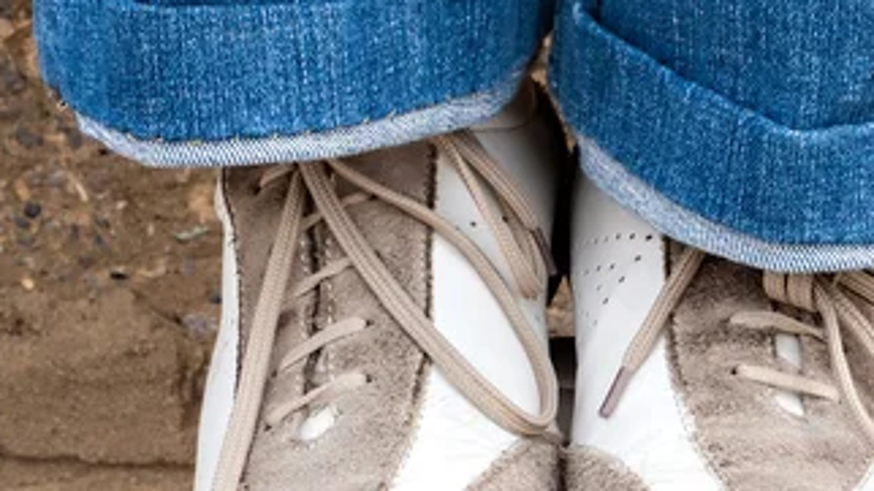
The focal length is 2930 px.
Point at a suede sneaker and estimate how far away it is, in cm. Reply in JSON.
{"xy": [384, 421], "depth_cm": 84.2}
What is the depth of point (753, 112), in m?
0.82
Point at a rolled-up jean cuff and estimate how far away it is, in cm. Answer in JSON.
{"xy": [291, 63], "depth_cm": 83.2}
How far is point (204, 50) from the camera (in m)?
0.83
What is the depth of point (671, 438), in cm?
83.5
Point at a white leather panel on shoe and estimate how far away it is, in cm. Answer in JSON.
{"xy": [470, 335], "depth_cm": 86.8}
